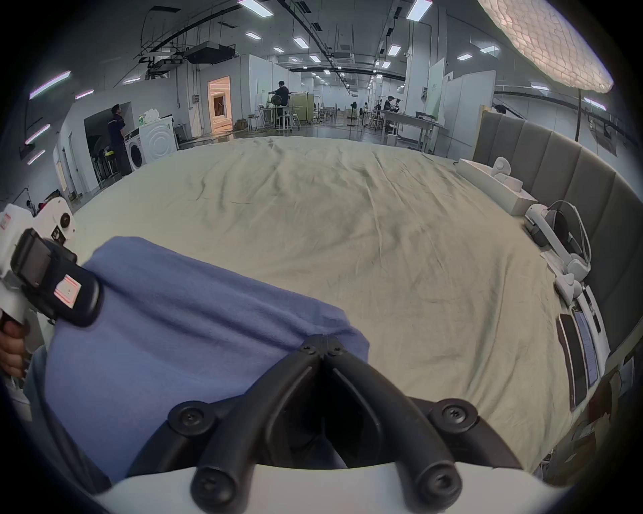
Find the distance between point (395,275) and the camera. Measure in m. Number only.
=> 0.189
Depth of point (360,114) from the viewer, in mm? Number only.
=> 5059
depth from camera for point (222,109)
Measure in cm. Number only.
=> 506.9
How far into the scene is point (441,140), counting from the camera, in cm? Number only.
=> 278.6
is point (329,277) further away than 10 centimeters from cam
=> yes
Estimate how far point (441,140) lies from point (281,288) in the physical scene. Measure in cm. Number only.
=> 424.2
